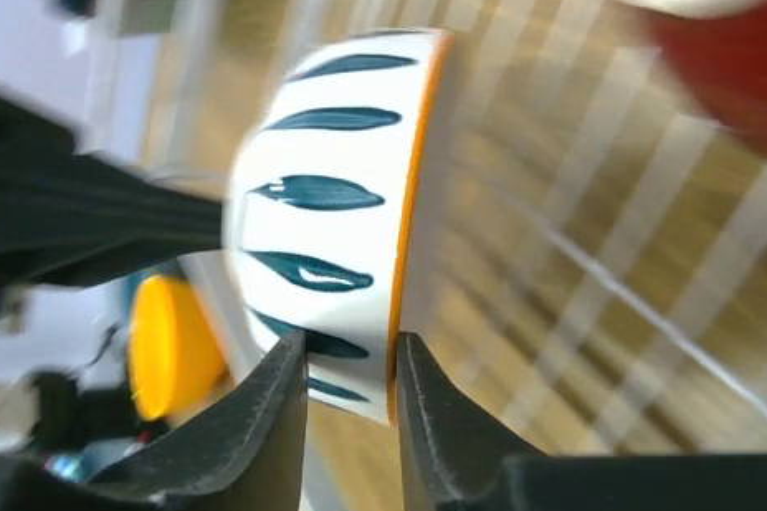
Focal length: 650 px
> How far is the white bowl at pixel (336,182) from my fingertips? Give it in centimetres. A rough figure will do. Tell me briefly.
About 4 cm.
